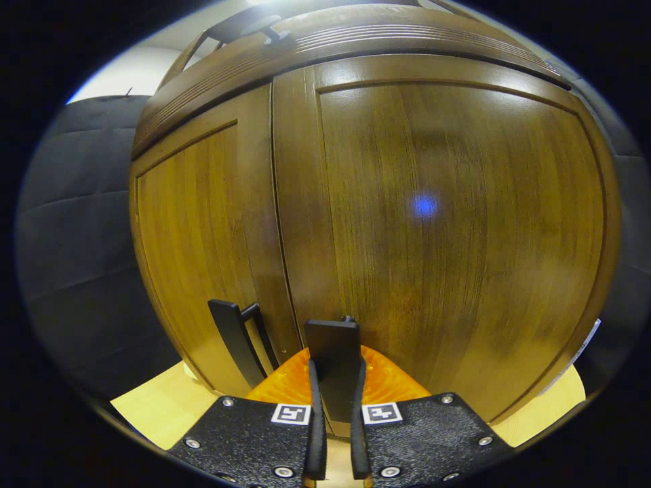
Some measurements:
Is it more than 10 centimetres from the camera to pixel (x=176, y=205)?

yes

Is it more than 36 centimetres from the camera to pixel (x=207, y=226)?

no

Is it more than 5 centimetres from the camera to pixel (x=377, y=318)?

yes

Is it more than 8 centimetres from the camera to pixel (x=338, y=373)?

yes

Is it more than 21 centimetres from the camera to pixel (x=409, y=308)?

no

